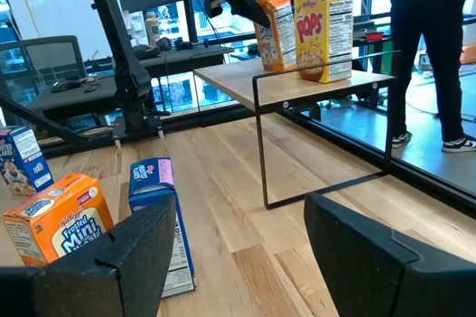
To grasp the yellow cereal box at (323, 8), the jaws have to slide right.
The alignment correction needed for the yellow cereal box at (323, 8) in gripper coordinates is 122mm to the right and 99mm up.
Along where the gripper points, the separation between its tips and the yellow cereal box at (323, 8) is 311mm.
